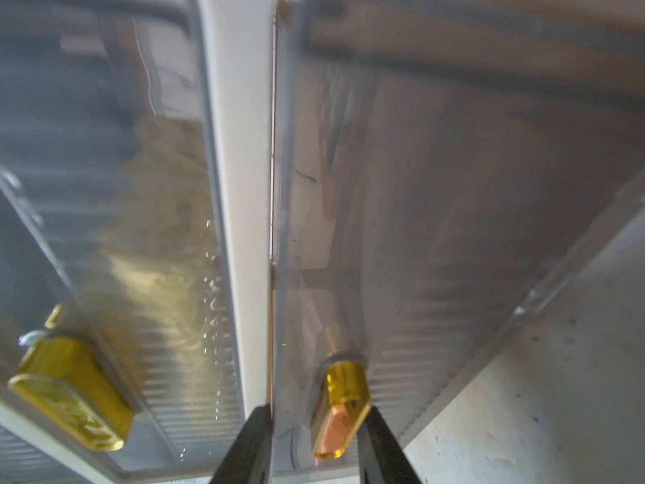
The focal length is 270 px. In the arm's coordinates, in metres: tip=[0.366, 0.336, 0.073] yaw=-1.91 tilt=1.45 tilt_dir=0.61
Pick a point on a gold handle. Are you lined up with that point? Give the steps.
Gold handle: pixel (344, 402)
Where the gripper would land if it went straight down: (319, 409)
Offset right in the picture ~ 0.013 m
Offset up in the picture ~ 0.006 m
Picture right, in the arm's axes = (cos(yaw), sin(yaw)) = (cos(-1.91), sin(-1.91)) = (-0.333, -0.943)
Picture up, in the arm's axes = (-sin(yaw), cos(yaw)) = (0.943, -0.333)
Move = offset right * picture right + offset up * picture up = 0.013 * (-0.333, -0.943) + 0.006 * (0.943, -0.333) = (0.001, -0.014) m
Goal = tip + move = (0.366, 0.336) + (0.001, -0.014) = (0.367, 0.322) m
Distance to move = sqrt(0.001**2 + (-0.014)**2) = 0.014 m
Lined up (within 0.02 m)? 0.014 < 0.02, so yes
